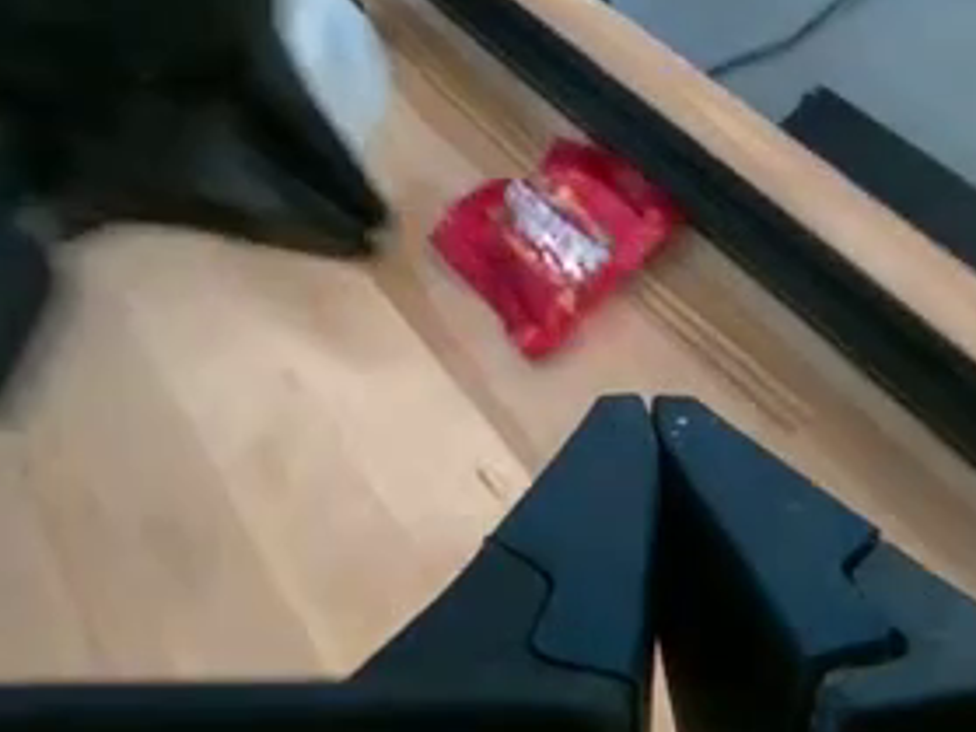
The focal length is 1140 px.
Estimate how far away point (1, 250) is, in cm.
22.2
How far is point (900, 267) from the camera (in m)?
0.34
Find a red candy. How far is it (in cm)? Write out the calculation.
Pixel: (543, 236)
Edges: (487, 296), (620, 162)
Size in the image = sqrt((620 - 487)**2 + (296 - 162)**2) = 189 px
Physical size ~ 6.6 cm
Distance = focal length * physical size / size in the image = 1140 * 6.6 / 189 = 39.8 cm
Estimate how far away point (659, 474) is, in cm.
8.7
